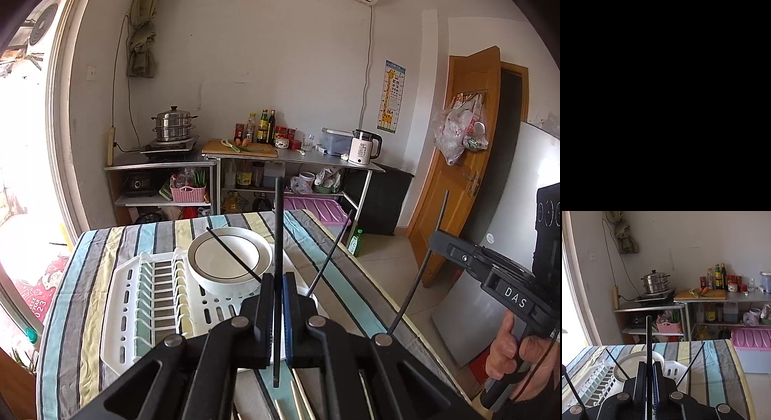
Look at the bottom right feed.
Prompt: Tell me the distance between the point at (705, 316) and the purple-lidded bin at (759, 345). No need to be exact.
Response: 586 mm

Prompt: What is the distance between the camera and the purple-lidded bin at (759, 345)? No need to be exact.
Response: 1033 mm

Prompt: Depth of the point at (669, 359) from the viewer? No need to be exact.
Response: 506 mm

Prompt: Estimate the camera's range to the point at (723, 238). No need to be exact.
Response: 1270 mm

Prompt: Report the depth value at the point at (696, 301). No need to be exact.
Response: 1121 mm

